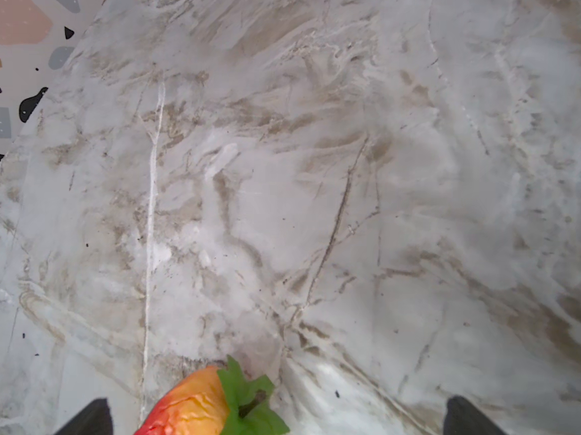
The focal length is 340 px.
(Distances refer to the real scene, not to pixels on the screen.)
The estimated distance from the spot at pixel (x=69, y=308) to the spot at pixel (x=184, y=238) is 11.6 centimetres.
Looking at the spot at pixel (x=184, y=238) and the spot at pixel (x=310, y=424), the camera sits closer to the spot at pixel (x=310, y=424).
When the spot at pixel (x=69, y=217) and the spot at pixel (x=497, y=41) are compared by distance to the camera, the closer is the spot at pixel (x=497, y=41).
The depth of the spot at pixel (x=69, y=308) is 25.3 centimetres.
